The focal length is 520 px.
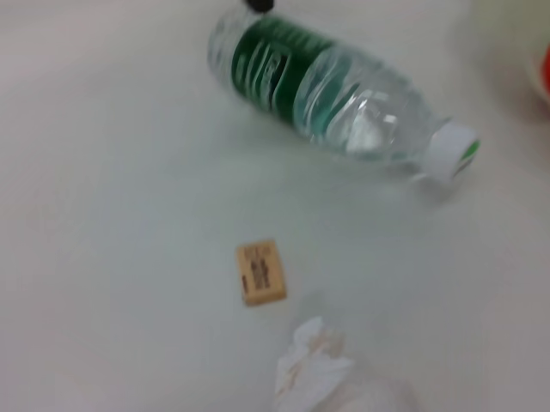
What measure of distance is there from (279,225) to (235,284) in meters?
0.044

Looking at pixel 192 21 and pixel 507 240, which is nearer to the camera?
pixel 507 240

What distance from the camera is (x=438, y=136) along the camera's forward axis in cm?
27.4

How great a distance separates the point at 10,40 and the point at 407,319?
0.396 metres

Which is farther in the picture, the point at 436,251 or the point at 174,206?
the point at 174,206

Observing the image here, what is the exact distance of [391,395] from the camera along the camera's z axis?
0.784 feet

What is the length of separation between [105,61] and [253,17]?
5.86 inches

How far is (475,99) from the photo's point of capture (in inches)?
13.56

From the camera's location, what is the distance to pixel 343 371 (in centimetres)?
24.7

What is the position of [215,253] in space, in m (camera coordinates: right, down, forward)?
(-0.037, 0.026, 0.293)

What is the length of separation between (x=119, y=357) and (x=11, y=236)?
0.370ft

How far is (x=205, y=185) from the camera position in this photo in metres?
0.324

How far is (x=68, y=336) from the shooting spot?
10.74 inches

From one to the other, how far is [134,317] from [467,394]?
16.7 cm

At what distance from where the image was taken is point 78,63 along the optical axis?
0.413 metres

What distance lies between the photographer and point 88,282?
0.291 m

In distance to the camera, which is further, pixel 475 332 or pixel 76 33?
pixel 76 33

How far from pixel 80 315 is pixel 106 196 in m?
0.080

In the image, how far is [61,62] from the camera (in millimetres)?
416

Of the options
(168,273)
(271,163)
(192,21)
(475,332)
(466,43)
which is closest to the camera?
(475,332)

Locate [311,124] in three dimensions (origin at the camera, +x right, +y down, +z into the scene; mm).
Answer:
(18, -49, 302)

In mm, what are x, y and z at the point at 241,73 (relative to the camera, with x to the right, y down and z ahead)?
(-24, -83, 321)

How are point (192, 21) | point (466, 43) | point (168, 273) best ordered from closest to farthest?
point (168, 273), point (466, 43), point (192, 21)
